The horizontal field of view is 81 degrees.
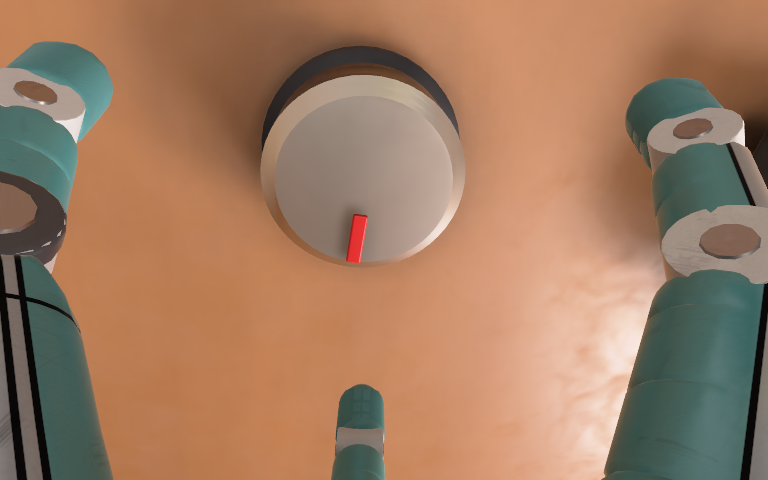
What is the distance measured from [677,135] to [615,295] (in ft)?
0.66

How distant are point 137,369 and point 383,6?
243mm

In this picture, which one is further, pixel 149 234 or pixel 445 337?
pixel 445 337

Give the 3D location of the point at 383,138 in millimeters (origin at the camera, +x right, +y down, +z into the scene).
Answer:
(0, -37, 164)

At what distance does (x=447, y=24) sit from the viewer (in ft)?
0.62

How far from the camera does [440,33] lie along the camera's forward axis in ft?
0.62

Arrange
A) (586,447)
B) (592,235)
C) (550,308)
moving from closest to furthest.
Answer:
(592,235) → (550,308) → (586,447)

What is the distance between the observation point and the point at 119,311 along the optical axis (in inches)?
9.79

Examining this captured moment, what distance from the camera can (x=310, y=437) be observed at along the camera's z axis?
311 mm

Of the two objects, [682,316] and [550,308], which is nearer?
[682,316]

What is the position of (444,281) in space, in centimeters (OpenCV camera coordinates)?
(3.4, 2.3, 25.4)

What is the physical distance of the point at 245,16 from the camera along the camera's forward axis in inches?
7.19

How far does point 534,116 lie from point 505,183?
0.113 feet

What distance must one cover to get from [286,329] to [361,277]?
0.185ft

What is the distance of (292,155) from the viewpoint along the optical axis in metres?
0.17

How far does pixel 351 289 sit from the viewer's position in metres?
0.25

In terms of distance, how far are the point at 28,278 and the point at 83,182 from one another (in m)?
0.18

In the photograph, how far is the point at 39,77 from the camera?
0.294 ft

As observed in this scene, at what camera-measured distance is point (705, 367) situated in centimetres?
5.5

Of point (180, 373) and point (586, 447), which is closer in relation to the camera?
point (180, 373)

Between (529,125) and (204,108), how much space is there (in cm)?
14.8

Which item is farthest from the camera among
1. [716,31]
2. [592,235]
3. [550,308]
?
[550,308]

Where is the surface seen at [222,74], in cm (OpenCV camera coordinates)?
(-6.9, -7.1, 19.3)
